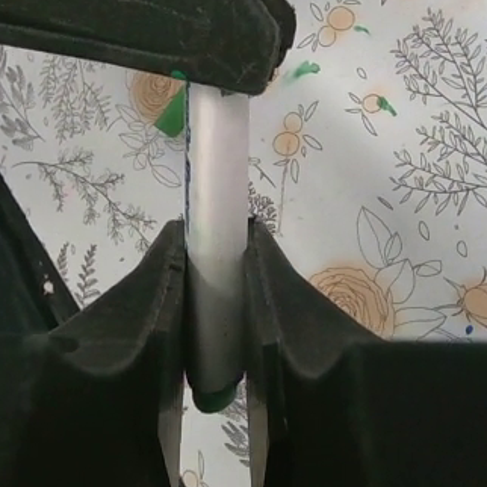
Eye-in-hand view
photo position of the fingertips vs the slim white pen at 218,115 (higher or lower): Lower.
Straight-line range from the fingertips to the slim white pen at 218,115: 4 centimeters.
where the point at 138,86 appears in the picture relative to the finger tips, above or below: Above.
